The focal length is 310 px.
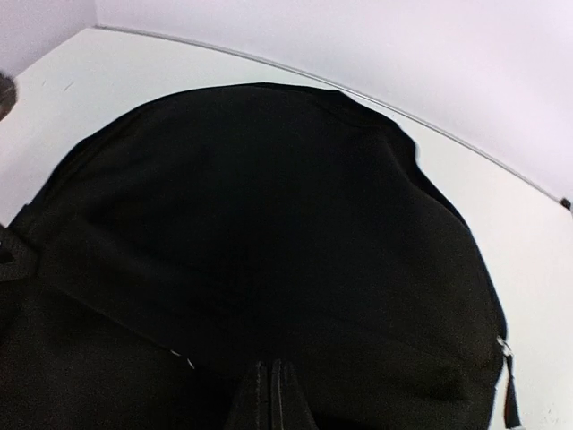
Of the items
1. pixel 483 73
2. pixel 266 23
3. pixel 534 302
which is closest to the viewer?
pixel 534 302

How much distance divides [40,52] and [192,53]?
332mm

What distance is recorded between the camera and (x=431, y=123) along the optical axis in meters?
0.498

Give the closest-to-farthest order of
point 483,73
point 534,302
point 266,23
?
1. point 534,302
2. point 483,73
3. point 266,23

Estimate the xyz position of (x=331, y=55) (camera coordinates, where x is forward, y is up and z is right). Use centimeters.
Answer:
(47.0, 26.9, 8.7)

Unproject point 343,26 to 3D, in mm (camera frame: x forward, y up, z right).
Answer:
(421, 300, 101)

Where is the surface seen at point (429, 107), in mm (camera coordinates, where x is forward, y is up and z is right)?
(479, 190, 263)

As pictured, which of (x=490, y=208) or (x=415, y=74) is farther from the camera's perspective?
(x=415, y=74)

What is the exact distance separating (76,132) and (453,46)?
1.820 feet

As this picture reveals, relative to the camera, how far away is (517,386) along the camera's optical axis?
24.6 cm

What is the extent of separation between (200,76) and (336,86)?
0.229 meters

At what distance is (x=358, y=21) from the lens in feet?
1.334

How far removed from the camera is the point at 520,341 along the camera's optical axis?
0.278m

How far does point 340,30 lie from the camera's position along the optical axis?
1.404ft

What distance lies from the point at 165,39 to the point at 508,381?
2.390 ft

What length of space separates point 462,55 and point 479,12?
0.079 meters

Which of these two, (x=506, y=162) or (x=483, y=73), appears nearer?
(x=483, y=73)

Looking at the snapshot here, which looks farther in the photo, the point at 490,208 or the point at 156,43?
the point at 156,43

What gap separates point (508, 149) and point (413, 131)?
0.741 ft

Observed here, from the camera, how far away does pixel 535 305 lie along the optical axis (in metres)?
0.311

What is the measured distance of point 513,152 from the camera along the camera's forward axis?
47.0cm

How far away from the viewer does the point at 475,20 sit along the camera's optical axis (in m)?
0.330

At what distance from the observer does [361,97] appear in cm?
49.5
